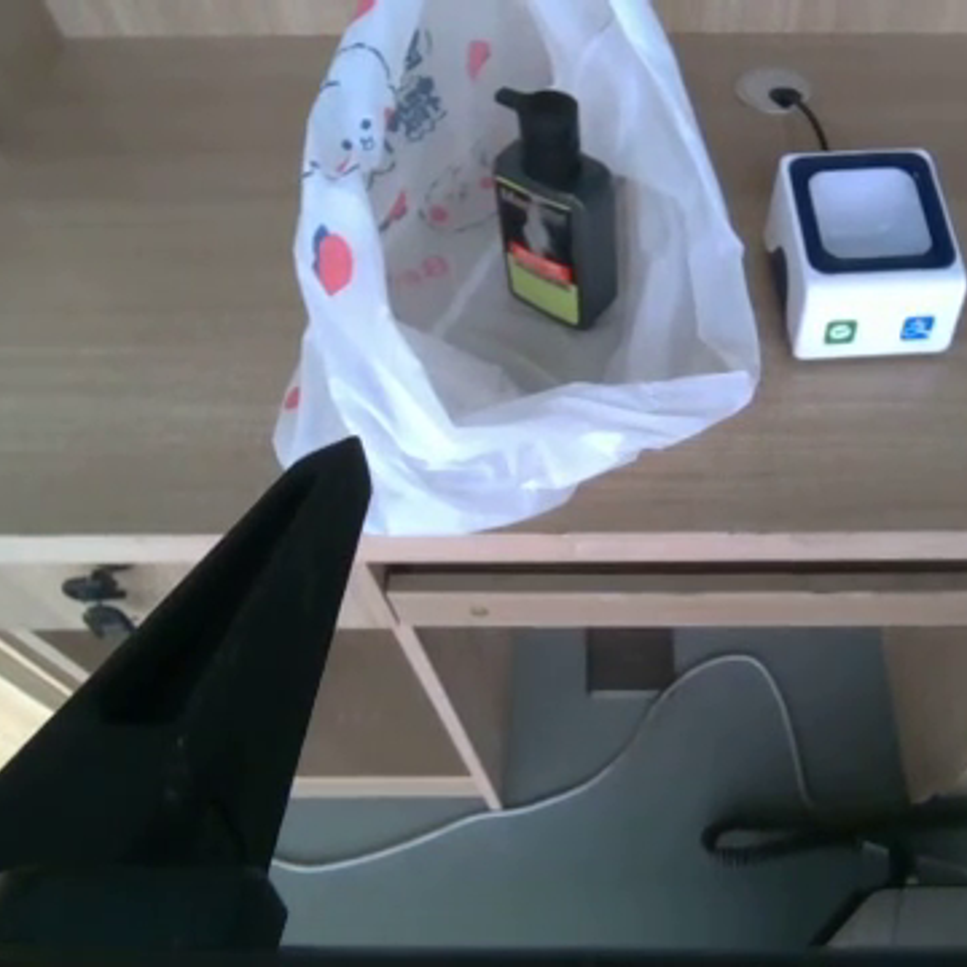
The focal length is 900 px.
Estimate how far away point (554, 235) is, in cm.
49.1
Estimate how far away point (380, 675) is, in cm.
106.5
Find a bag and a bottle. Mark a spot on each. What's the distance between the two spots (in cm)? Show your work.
Bag: pixel (557, 393), depth ≈ 40.6 cm
Bottle: pixel (551, 183), depth ≈ 47.0 cm
Difference across the image ≈ 11.9 cm
Depth difference = 47.0 - 40.6 = 6.4 cm
Straight-line distance = √(difference across the image² + depth difference²) = √(11.9² + 6.4²) = 13.5 cm
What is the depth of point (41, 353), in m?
0.540
